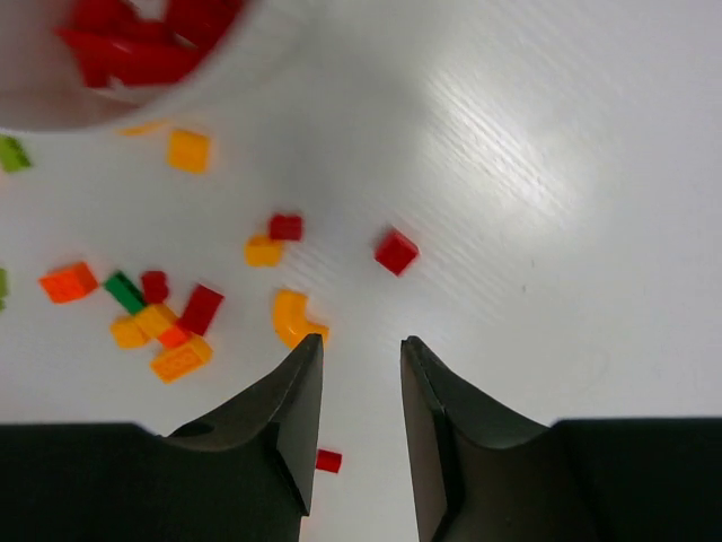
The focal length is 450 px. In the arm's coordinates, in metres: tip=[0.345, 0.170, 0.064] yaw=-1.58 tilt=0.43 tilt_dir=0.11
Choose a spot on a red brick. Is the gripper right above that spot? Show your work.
Red brick: at (396, 251)
Going straight down, the gripper lands at: (371, 249)
Error right in the image ≈ 0.013 m
Error up in the image ≈ 0.002 m
Image right, in the arm's axes = (cos(yaw), sin(yaw)) = (cos(-1.58), sin(-1.58)) = (-0.009, -1.000)
Image up, in the arm's axes = (-sin(yaw), cos(yaw)) = (1.000, -0.009)
Move = error right * image right + error up * image up = 0.013 * (-0.009, -1.000) + 0.002 * (1.000, -0.009) = (0.002, -0.013) m
Goal = tip + move = (0.345, 0.170) + (0.002, -0.013) = (0.347, 0.157) m
Length of the move = sqrt(0.002^2 + (-0.013)^2) = 0.013 m
Lined up (within 0.02 m)? 0.013 < 0.02, so yes
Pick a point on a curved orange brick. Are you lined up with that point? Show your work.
Curved orange brick: at (291, 316)
Going straight down, the gripper lands at: (371, 249)
Error right in the image ≈ -0.042 m
Error up in the image ≈ -0.036 m
Image right, in the arm's axes = (cos(yaw), sin(yaw)) = (cos(-1.58), sin(-1.58)) = (-0.009, -1.000)
Image up, in the arm's axes = (-sin(yaw), cos(yaw)) = (1.000, -0.009)
Move = error right * image right + error up * image up = -0.042 * (-0.009, -1.000) + (-0.036) * (1.000, -0.009) = (-0.036, 0.042) m
Goal = tip + move = (0.345, 0.170) + (-0.036, 0.042) = (0.309, 0.212) m
Length of the move = sqrt((-0.036)^2 + 0.042^2) = 0.055 m
Lined up (within 0.02 m)? 0.055 >= 0.02, so no
